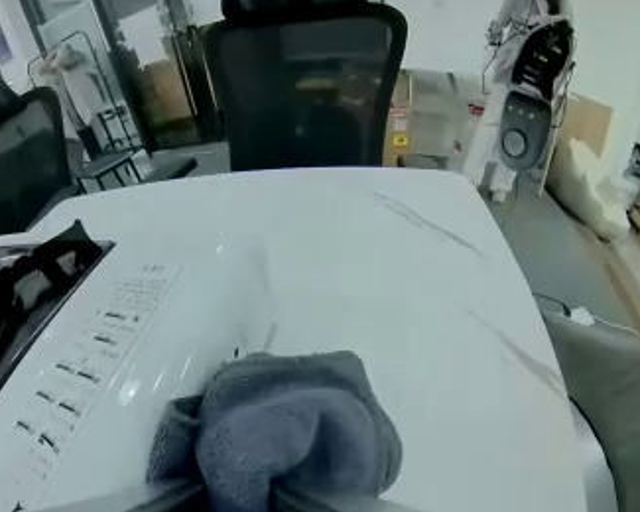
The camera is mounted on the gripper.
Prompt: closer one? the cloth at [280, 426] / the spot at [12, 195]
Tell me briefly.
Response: The cloth at [280, 426], it seems.

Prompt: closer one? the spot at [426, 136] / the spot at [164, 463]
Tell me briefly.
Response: The spot at [164, 463], it seems.

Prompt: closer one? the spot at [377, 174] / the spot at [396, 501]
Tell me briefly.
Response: The spot at [396, 501], it seems.

